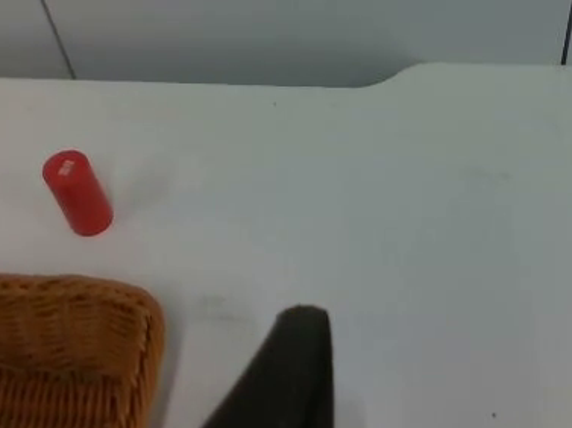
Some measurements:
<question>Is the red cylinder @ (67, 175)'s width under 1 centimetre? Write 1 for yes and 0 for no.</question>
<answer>0</answer>
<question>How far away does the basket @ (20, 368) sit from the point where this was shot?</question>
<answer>55.0 centimetres</answer>
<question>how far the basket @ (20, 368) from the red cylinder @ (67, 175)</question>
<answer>11.6 centimetres</answer>
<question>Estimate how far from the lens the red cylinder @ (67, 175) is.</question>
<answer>57.4 centimetres</answer>
